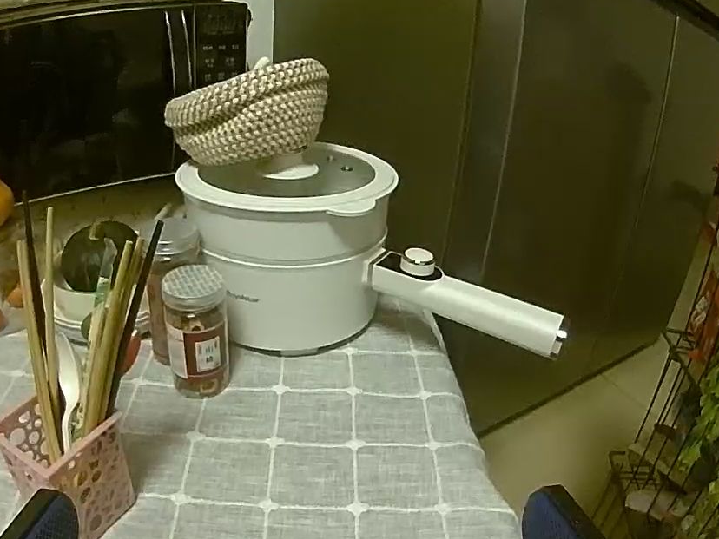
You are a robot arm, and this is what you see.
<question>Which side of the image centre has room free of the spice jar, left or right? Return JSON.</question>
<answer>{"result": "right"}</answer>
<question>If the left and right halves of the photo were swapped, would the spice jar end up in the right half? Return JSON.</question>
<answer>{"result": "yes"}</answer>
